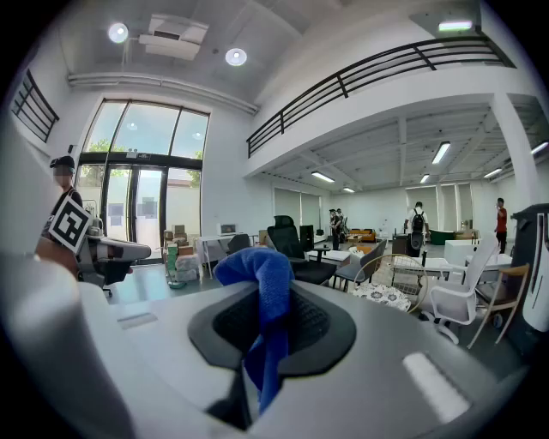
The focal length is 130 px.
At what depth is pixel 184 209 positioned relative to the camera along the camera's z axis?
9.823 feet

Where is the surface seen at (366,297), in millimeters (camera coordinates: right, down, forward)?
(632, 570, 725)

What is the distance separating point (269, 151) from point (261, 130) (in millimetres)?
1188

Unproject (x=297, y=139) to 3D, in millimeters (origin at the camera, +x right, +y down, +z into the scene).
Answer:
(353, -1412, 2110)

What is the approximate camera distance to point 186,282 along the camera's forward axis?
6.077ft

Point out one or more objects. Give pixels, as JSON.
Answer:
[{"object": "blue cloth", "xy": [262, 304]}]

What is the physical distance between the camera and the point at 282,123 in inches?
102.20

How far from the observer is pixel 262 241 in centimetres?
411.3

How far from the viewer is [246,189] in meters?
3.839

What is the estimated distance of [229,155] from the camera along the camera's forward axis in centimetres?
344.9

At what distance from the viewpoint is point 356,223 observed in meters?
5.356

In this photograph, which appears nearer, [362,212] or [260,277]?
[260,277]

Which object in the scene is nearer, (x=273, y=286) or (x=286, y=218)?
(x=273, y=286)

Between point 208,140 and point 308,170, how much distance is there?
9.738 ft

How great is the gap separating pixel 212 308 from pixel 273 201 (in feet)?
14.649

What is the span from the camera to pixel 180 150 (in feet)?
9.219

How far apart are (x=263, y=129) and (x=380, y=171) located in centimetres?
399.9
